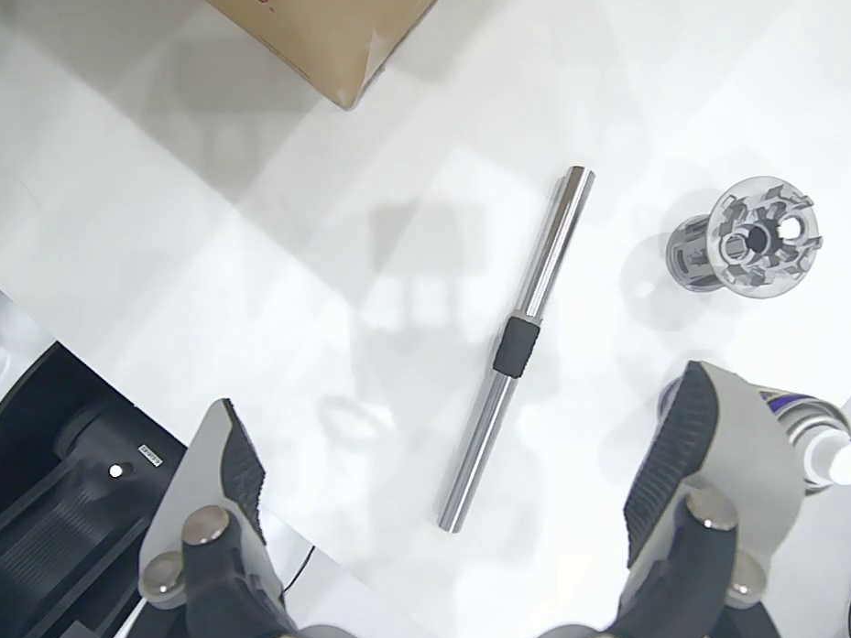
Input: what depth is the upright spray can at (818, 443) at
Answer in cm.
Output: The upright spray can at (818, 443) sits about 17 centimeters away.
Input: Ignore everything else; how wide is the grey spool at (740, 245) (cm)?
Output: Just about 8 centimeters.
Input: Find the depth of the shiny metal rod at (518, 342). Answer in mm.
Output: 250 millimeters, roughly.
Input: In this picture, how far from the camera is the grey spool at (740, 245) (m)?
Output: Close to 0.21 meters.
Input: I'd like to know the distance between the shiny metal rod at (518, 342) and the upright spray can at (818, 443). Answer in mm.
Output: Looks like 143 millimeters.
